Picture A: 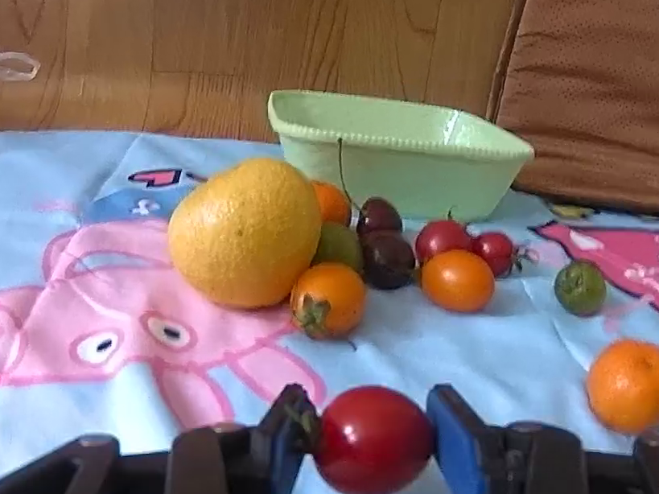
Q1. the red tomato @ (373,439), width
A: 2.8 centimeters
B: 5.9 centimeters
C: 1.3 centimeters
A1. A: 2.8 centimeters

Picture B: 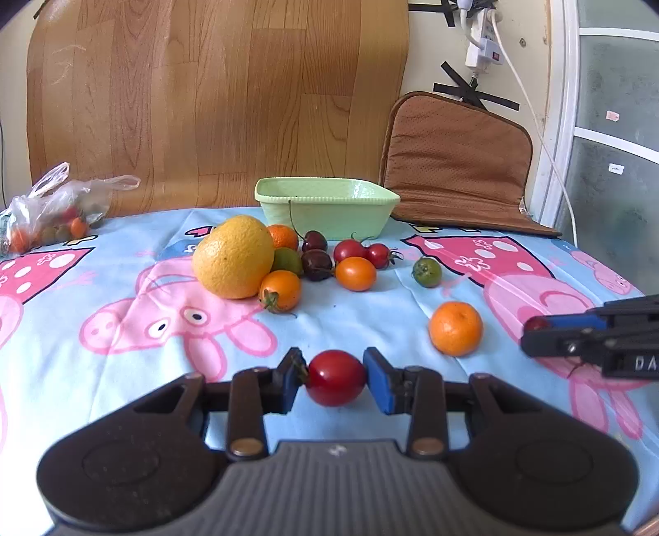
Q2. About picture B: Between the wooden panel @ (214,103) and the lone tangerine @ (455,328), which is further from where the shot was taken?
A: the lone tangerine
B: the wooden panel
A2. B: the wooden panel

